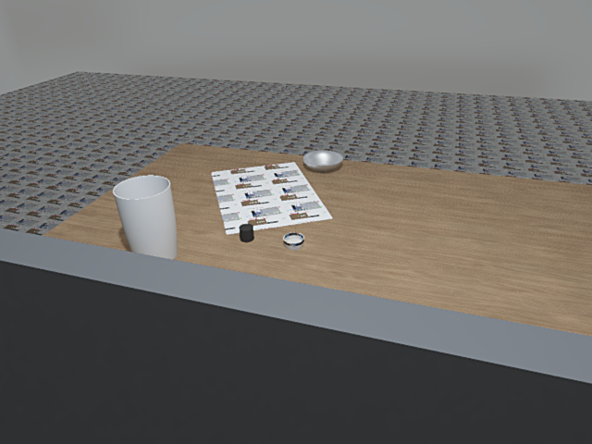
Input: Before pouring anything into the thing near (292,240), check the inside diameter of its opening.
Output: ~35 millimetres.
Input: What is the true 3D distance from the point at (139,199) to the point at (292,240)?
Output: ~276 millimetres.
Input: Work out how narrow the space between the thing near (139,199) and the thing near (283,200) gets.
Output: ~95 millimetres.
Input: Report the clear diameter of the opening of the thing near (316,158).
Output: ~89 millimetres.
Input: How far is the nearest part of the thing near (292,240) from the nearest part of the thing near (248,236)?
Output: ~58 millimetres.
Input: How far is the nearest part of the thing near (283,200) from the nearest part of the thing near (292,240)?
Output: ~53 millimetres.
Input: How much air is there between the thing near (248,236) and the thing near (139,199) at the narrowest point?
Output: ~109 millimetres.
